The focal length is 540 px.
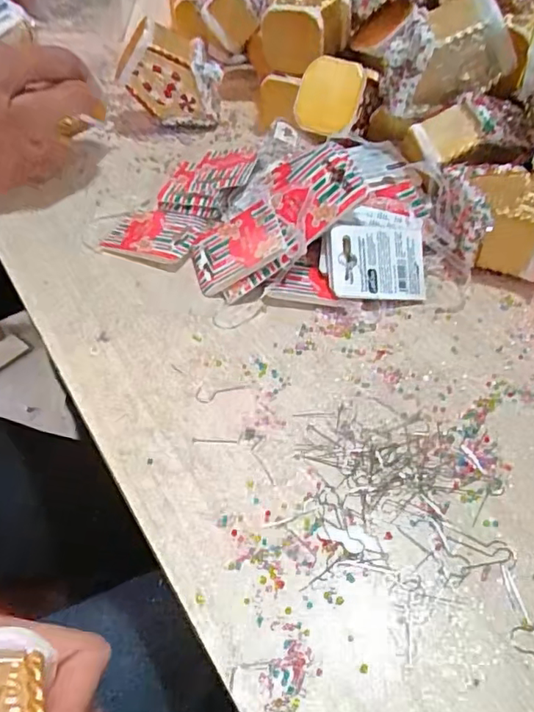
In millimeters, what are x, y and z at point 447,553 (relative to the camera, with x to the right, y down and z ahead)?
(76, 84, 222)

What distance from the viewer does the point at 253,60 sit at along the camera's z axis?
54.2cm

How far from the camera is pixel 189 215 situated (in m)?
0.374

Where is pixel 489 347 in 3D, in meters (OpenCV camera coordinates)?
(0.126, -0.004, 0.303)

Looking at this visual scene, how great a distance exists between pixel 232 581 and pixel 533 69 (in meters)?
0.335

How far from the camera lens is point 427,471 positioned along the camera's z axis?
0.819 feet

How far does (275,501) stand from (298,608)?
4.7 centimetres

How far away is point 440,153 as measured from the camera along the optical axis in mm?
361

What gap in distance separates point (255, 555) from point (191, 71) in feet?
1.233

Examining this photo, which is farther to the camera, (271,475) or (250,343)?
(250,343)

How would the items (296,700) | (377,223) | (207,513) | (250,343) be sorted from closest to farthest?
(296,700), (207,513), (250,343), (377,223)

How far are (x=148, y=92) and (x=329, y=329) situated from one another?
278 mm

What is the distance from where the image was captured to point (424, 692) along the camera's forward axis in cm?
18.9

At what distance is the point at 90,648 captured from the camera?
0.626 ft

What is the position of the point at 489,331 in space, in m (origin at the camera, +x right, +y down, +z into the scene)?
(0.130, -0.014, 0.313)

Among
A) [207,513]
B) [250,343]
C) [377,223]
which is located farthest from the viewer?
[377,223]

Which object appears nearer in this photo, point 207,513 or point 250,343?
point 207,513

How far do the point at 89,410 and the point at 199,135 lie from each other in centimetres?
29.0

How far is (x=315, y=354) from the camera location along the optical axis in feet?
0.984

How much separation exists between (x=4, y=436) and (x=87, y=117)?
28.2 cm

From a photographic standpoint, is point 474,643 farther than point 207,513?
No

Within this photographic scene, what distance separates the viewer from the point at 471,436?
264 millimetres

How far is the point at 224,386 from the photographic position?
0.285 meters
